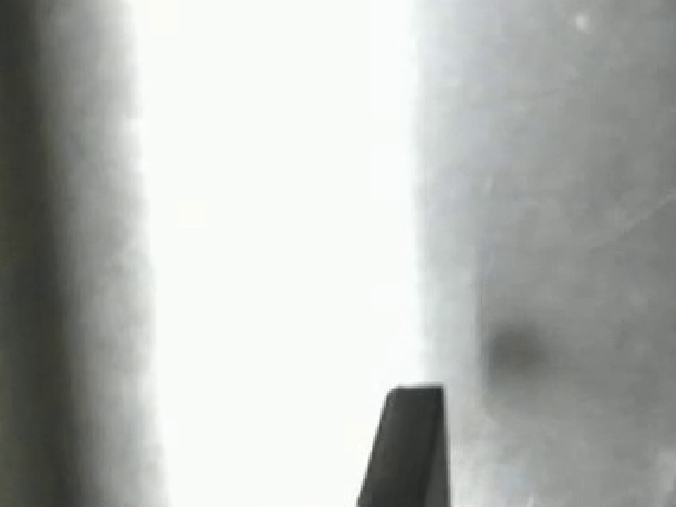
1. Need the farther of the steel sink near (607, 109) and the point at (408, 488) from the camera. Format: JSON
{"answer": "steel sink near (607, 109)"}
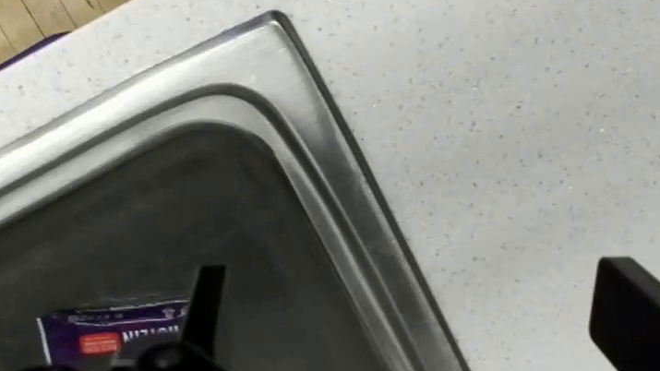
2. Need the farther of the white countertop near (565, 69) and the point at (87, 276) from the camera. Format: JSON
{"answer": "point at (87, 276)"}
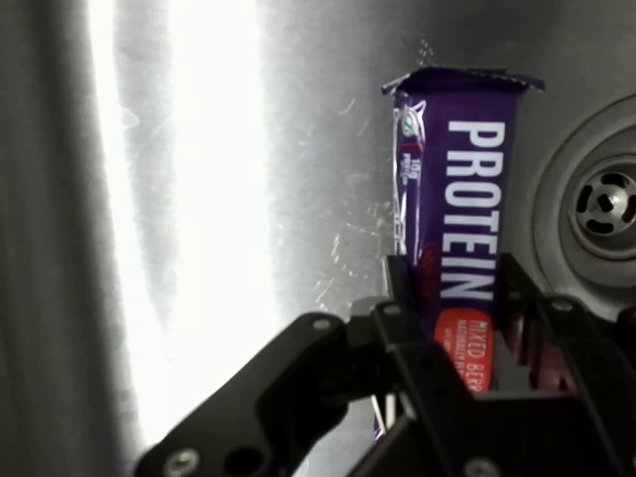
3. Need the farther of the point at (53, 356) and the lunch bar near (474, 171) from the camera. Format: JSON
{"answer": "point at (53, 356)"}
